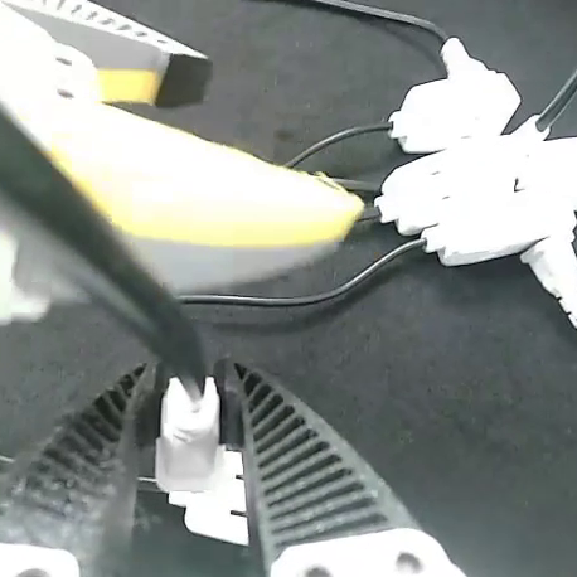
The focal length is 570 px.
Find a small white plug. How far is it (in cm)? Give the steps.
Position in the image: (189, 460)
Edges: (160, 435), (218, 435)
Size in the image = 218 − 160 = 58 px
Real size ≈ 1.2 cm
Depth = focal length × real size / size in the image = 570 × 1.2 / 58 = 11.8 cm
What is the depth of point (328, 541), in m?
0.078
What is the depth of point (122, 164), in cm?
8.5
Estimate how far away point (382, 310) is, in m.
0.245
